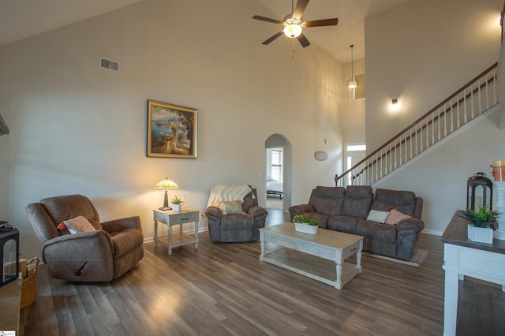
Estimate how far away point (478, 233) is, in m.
1.604
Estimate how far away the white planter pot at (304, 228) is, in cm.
332.8
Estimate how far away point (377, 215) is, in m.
4.137
